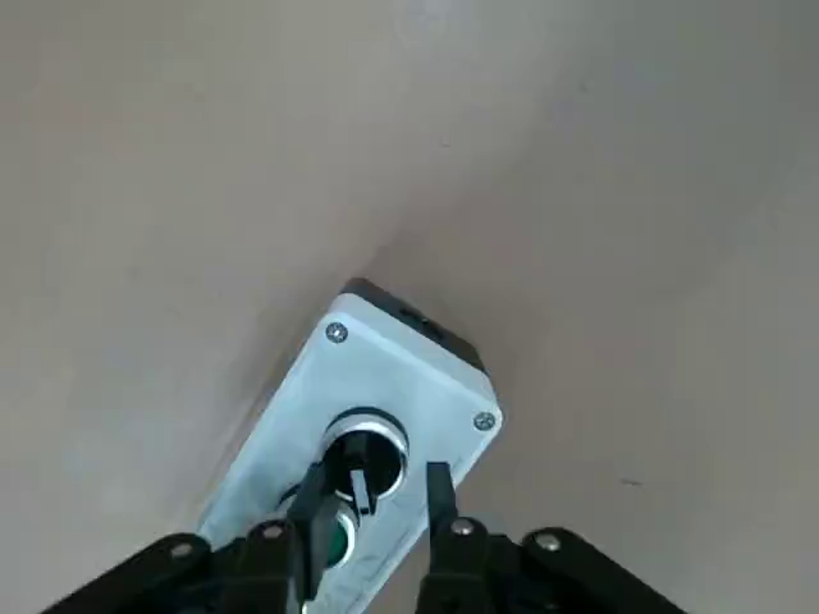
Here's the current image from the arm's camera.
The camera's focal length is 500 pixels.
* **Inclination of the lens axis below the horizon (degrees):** 77 deg
